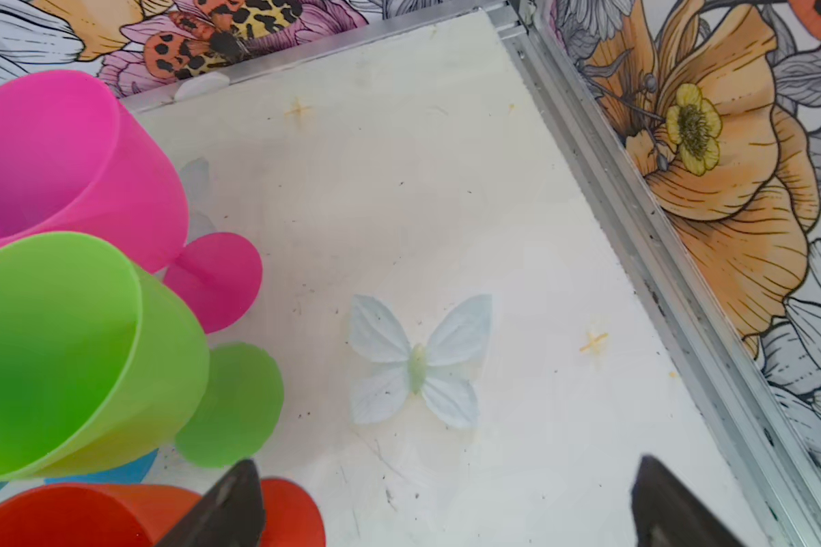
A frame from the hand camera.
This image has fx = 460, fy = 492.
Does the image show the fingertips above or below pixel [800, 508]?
Above.
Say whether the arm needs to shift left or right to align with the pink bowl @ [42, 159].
Left.
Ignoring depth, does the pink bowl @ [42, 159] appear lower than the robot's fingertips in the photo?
No.
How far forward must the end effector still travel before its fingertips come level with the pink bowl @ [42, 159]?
6.5 inches.
